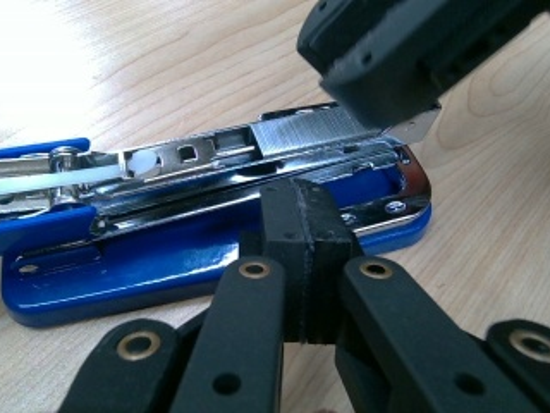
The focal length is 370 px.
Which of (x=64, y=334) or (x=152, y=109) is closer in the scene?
(x=64, y=334)

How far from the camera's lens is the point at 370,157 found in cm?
11.8

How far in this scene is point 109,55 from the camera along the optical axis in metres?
0.169

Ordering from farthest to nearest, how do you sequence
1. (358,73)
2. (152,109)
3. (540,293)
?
(152,109)
(540,293)
(358,73)

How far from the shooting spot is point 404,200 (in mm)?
121

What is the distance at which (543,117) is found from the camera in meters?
0.175

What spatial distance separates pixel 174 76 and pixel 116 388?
149mm

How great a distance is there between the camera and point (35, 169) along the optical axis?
0.092m

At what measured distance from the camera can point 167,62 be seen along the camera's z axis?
17.0 centimetres

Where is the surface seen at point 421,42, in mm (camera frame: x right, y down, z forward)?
(30, -33, 77)

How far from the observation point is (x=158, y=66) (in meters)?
0.168

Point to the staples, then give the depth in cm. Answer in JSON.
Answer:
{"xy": [311, 131], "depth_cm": 10.3}

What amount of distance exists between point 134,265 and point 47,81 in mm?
106

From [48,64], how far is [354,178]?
5.70 inches

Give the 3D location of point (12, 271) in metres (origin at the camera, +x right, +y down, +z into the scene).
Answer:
(-0.071, 0.017, 0.096)

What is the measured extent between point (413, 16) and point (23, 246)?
10.2 centimetres

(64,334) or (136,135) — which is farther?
(136,135)

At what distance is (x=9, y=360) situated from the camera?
3.71 inches
